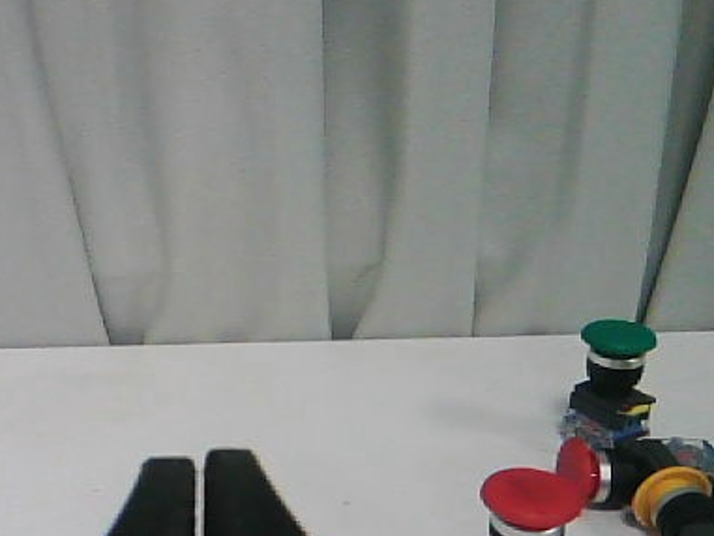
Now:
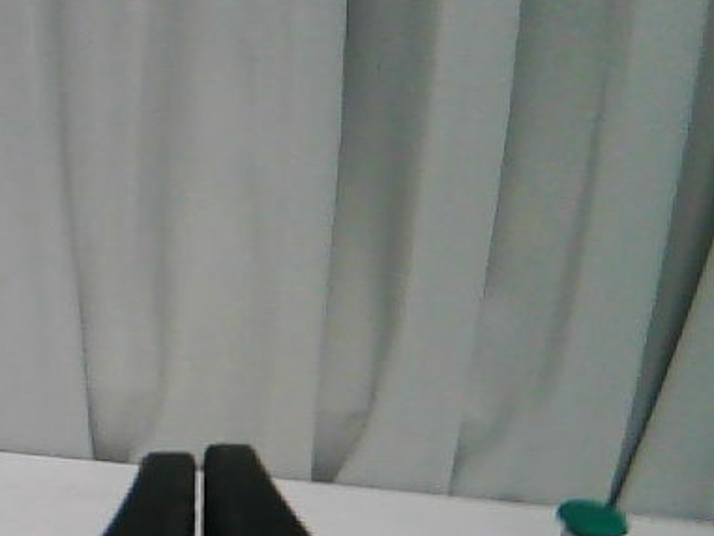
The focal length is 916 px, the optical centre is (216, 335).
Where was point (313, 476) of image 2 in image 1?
[332, 335]
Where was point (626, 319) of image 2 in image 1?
[640, 126]
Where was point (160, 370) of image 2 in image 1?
[164, 245]
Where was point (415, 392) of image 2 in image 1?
[427, 233]
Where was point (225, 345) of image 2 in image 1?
[227, 211]
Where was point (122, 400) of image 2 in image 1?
[130, 281]
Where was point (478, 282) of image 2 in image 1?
[482, 107]
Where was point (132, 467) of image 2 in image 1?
[149, 347]
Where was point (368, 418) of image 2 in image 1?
[381, 267]
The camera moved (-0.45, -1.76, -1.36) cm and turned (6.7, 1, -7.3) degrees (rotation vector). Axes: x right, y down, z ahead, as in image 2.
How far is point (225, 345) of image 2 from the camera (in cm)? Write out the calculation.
In image 1: (227, 211)
Lens distortion: small
With the camera's turn undone = (227, 211) rotated by (-6.7, -1, 7.3) degrees = (220, 320)
Parallax in y = 320 − 345 = -25 px
Pixels from centre = 320 − 335 = -15 px
Depth = (focal length × move down − pixels from centre × move ahead) / parallax = (916 × (-1.76) − (-15) × (-1.36)) / (-25) = (-1612.16 − 20.4) / (-25) = -1632.56 / (-25) = 65.3 cm
